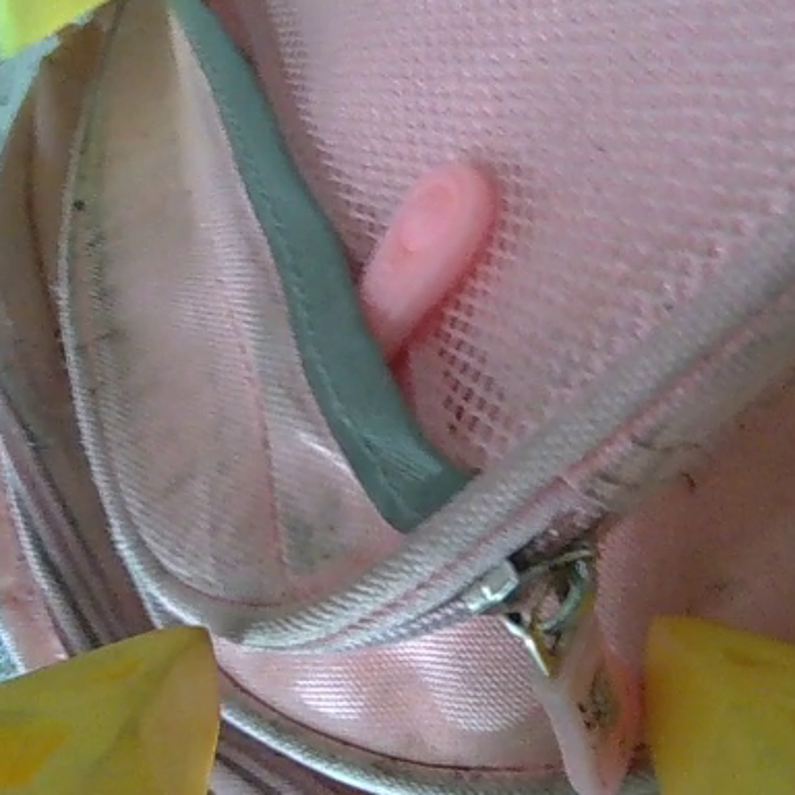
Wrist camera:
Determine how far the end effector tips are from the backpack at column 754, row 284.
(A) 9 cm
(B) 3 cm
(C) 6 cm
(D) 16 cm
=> (C) 6 cm
